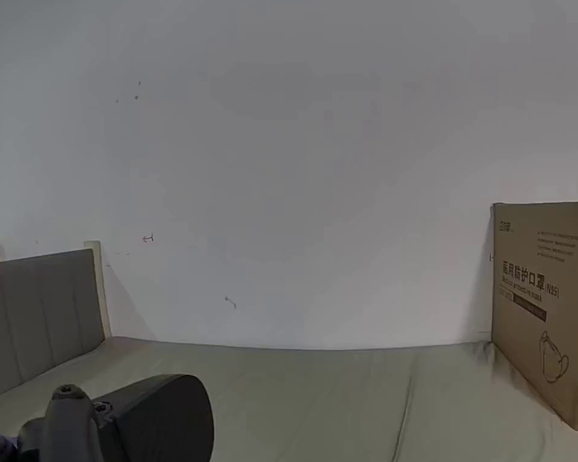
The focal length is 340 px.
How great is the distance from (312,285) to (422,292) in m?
0.376

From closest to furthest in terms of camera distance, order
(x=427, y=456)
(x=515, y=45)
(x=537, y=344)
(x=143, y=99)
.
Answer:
(x=427, y=456)
(x=537, y=344)
(x=515, y=45)
(x=143, y=99)

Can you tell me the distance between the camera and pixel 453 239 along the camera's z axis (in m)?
1.055

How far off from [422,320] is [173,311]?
0.919 m

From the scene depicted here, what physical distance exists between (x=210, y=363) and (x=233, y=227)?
0.460 m

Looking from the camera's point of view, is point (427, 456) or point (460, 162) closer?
point (427, 456)

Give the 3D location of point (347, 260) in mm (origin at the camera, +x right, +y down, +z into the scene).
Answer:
(193, 98, 1134)

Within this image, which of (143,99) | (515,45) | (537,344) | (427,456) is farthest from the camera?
(143,99)

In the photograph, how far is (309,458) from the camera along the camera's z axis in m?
0.583

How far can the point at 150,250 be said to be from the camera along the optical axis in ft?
4.232

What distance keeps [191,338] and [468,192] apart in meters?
1.142

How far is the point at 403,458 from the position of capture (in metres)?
0.539

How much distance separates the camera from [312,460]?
0.575 m

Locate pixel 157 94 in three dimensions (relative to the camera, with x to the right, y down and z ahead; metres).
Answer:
(-0.544, -0.510, 1.255)

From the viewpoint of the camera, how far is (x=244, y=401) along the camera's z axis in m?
0.829

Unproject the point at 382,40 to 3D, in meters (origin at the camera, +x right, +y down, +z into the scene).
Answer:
(0.290, -0.672, 1.062)

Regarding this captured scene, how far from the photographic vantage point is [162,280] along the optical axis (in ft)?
4.220

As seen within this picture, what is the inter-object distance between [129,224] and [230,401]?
80.3cm

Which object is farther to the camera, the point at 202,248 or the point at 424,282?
the point at 202,248

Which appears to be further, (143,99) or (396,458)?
(143,99)

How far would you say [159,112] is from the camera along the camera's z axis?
1.256m

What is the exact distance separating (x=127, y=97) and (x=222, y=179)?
1.893ft

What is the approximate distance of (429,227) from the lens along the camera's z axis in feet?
3.512
